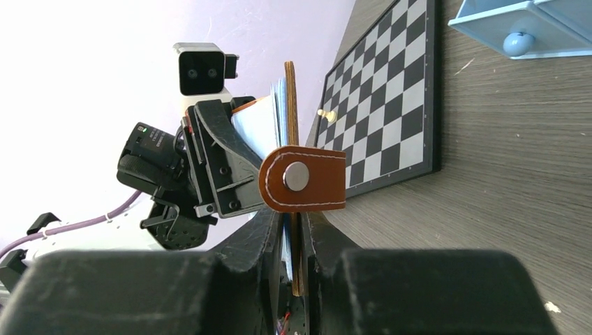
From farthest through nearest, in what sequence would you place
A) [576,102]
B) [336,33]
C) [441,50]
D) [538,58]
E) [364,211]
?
[336,33]
[364,211]
[441,50]
[538,58]
[576,102]

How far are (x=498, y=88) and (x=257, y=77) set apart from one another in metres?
0.567

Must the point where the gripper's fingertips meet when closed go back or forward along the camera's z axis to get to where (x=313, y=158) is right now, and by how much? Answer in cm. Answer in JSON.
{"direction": "back", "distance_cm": 4.6}

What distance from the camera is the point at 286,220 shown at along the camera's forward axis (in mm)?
124

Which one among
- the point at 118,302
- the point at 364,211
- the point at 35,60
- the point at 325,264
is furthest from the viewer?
the point at 35,60

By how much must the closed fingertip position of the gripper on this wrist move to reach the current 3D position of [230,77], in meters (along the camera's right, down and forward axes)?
(-0.062, -0.106, 0.144)

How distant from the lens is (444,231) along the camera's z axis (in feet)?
0.953

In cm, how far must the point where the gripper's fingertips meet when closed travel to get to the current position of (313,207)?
4.6

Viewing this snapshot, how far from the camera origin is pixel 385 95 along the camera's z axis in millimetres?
422

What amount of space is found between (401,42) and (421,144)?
18.3cm

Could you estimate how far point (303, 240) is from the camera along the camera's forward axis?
108mm

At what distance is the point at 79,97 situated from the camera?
0.650m

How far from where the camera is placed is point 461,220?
0.275m

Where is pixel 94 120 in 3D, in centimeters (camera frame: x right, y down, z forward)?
(-45.3, -10.7, 66.7)

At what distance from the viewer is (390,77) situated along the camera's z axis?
42.3 centimetres

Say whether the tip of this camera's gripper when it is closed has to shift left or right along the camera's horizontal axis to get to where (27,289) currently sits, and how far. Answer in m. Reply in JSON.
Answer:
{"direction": "left", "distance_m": 0.025}

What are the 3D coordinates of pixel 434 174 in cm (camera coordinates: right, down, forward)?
(14.7, 0.6, 32.2)

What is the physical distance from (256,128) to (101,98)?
0.611 metres

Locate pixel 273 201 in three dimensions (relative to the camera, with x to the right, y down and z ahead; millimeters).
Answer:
(-8, 11, 99)

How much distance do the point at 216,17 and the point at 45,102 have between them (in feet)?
1.342

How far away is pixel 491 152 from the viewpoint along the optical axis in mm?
267

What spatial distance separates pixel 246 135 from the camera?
23.4 cm

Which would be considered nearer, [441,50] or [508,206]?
[508,206]

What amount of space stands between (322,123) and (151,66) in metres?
0.410

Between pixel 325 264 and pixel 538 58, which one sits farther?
pixel 538 58

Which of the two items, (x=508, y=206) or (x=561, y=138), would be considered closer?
(x=561, y=138)

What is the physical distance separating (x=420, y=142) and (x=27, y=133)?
0.779 metres
